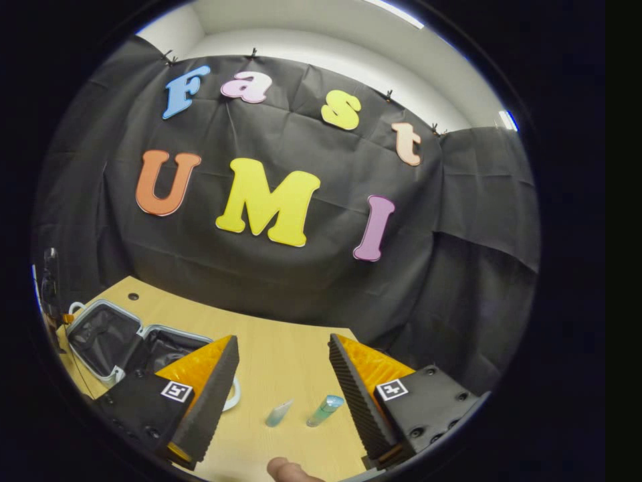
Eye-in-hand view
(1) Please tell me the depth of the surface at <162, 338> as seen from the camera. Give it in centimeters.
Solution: 40.2 cm
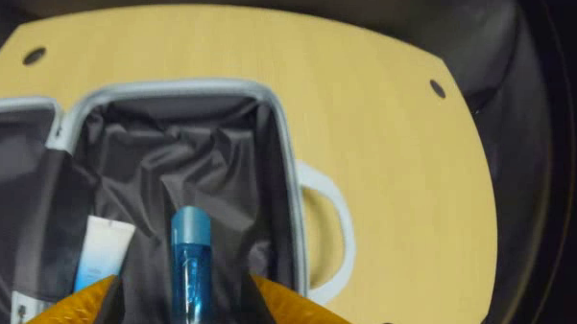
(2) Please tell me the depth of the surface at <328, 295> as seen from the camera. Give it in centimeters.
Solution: 30.1 cm
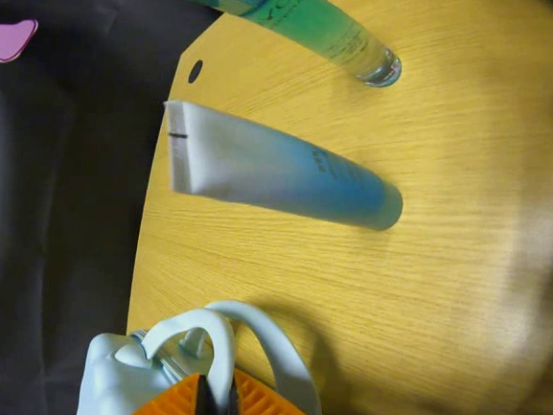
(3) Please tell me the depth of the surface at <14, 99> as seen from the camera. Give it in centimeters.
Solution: 39.9 cm
